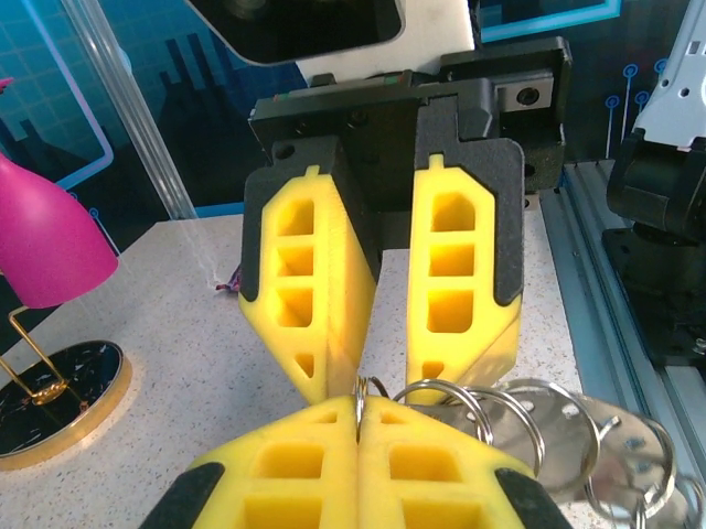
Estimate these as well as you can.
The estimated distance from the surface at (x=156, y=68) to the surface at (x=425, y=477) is 85.0 centimeters.
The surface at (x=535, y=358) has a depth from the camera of 37.6 centimeters.
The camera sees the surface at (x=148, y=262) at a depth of 70.9 centimeters.
